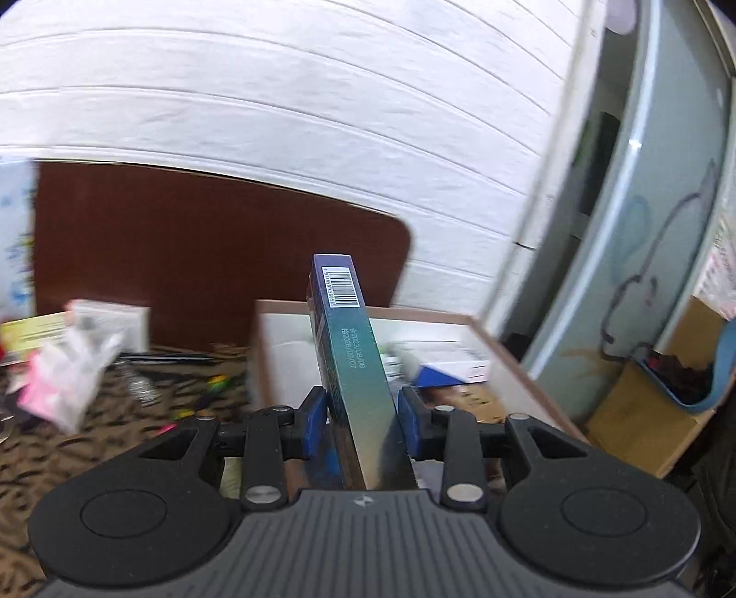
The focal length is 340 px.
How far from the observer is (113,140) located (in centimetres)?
27.2

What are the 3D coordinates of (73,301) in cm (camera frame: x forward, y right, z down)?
(30.3, -35.0, -1.2)

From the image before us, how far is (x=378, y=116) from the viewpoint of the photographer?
1.166 ft

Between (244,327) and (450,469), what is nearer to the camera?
(450,469)

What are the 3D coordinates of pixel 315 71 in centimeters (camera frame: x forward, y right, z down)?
(30.9, -5.3, -26.7)

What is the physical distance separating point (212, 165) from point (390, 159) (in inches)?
8.26

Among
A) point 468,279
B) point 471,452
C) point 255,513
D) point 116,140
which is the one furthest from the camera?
point 468,279

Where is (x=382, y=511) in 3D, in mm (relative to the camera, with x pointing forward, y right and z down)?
(55, 4, 37)

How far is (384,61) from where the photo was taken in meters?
0.321

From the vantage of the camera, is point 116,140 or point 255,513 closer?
point 255,513

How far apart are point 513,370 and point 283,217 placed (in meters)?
0.320

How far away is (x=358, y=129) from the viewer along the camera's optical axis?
358 millimetres

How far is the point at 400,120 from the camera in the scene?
0.365m

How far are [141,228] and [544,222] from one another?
554mm

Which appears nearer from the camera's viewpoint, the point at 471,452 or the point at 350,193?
the point at 471,452

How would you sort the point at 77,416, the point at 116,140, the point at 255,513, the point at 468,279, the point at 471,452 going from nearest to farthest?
the point at 255,513, the point at 471,452, the point at 77,416, the point at 116,140, the point at 468,279

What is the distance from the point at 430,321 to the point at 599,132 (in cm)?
175.6

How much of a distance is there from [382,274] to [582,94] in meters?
0.445

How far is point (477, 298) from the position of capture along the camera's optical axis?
537mm

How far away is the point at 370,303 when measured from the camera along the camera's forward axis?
42.3 cm

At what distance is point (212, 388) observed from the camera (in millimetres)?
352

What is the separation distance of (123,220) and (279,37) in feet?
0.862

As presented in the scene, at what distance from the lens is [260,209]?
334 mm
